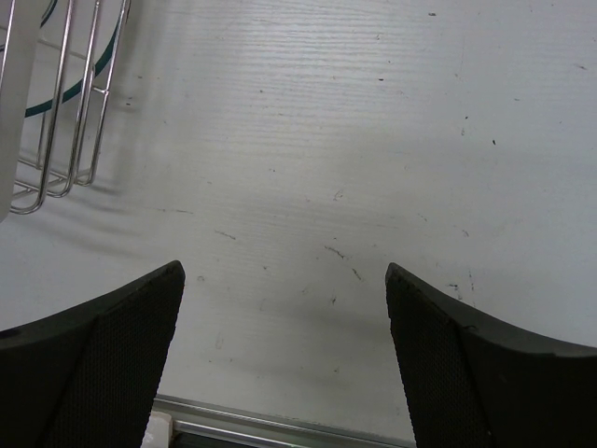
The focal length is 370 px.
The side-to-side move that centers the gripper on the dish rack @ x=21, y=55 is 120 millimeters left.
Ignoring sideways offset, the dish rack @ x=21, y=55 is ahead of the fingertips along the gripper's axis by 83 millimeters.
